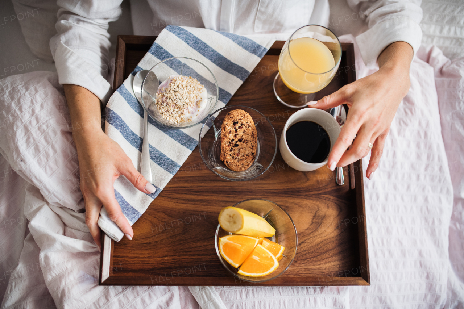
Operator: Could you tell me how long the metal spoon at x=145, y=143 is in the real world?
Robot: 171 mm
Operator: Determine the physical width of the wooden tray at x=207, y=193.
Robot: 400 mm
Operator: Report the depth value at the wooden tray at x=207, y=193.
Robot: 462 mm
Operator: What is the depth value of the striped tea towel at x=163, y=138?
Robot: 474 mm
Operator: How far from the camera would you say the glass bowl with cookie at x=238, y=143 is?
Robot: 447 mm
